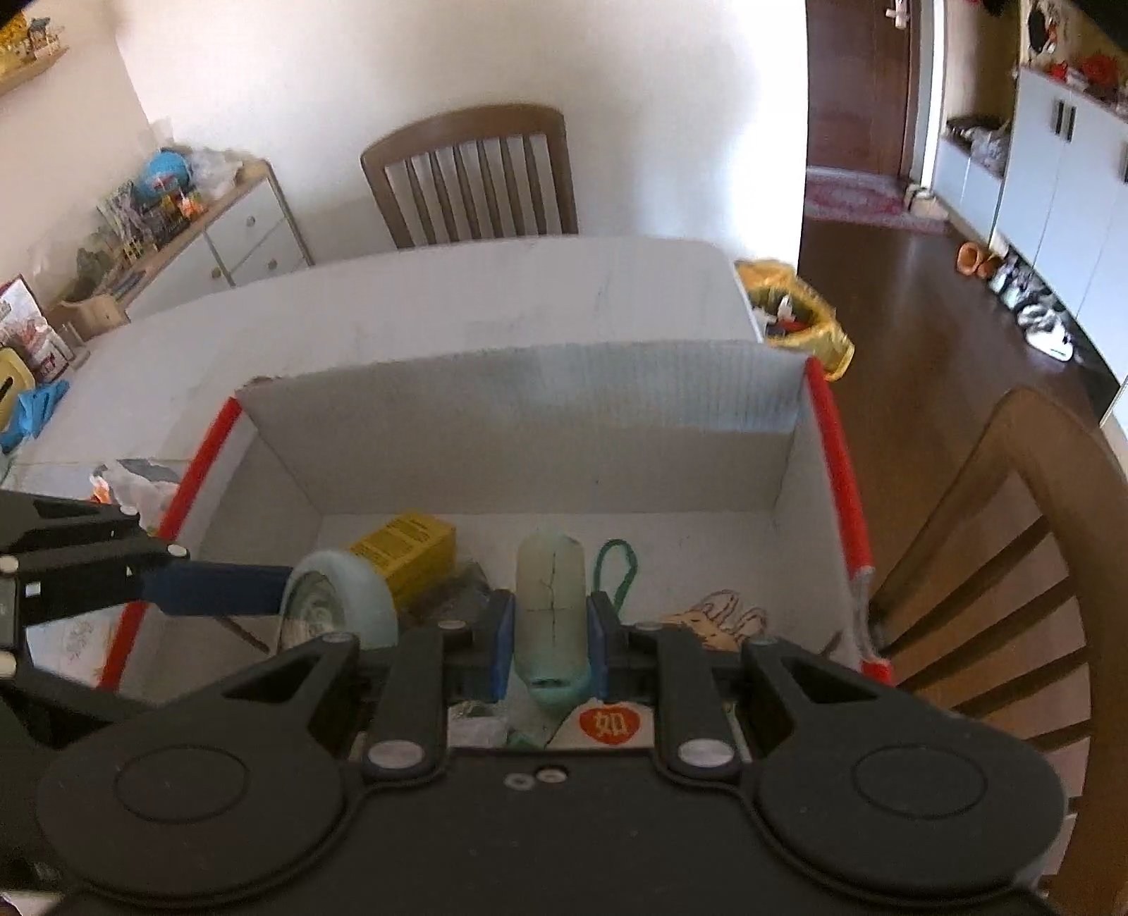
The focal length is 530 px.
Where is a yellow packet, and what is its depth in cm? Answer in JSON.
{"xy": [405, 550], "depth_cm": 24.0}
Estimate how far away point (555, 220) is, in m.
1.07
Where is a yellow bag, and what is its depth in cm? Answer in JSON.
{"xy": [802, 308], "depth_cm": 107.8}
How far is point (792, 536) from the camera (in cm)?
21.7
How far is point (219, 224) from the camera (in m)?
0.91
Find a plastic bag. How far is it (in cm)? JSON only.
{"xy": [134, 480], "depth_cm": 29.8}
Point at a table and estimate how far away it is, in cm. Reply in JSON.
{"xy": [505, 294], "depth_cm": 43.6}
